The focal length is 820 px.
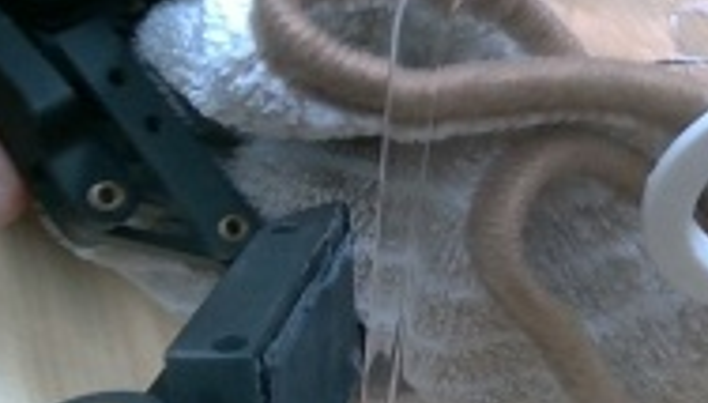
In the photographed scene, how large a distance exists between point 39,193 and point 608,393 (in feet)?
0.360

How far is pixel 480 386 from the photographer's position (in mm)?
152

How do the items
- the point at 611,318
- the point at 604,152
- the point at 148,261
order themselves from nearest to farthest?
the point at 604,152
the point at 611,318
the point at 148,261

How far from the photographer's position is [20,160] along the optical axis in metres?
0.159

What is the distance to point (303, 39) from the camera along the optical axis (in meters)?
0.140

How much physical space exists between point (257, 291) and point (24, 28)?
3.73 inches

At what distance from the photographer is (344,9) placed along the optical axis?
0.479 feet

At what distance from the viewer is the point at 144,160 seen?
15.4cm

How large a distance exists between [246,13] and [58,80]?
0.033 meters

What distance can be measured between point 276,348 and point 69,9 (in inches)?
4.15

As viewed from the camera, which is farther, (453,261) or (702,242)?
(453,261)

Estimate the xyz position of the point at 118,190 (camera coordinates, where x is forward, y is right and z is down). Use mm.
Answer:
(158, -41, -2)

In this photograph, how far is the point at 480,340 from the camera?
0.146 m

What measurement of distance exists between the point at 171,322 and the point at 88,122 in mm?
73

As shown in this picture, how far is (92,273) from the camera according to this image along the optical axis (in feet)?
0.738

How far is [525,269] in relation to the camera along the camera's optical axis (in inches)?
5.27

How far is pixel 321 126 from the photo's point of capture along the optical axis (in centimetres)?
14.5

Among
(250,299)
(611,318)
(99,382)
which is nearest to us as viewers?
(250,299)

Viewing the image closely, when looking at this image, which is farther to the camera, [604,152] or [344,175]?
[344,175]

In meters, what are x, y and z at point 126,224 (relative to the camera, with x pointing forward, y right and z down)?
(0.161, -0.041, 0.004)

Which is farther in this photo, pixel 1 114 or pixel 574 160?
pixel 1 114

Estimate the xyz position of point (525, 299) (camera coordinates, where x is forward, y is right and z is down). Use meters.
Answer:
(0.135, 0.029, 0.016)

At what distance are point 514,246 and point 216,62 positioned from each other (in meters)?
0.060
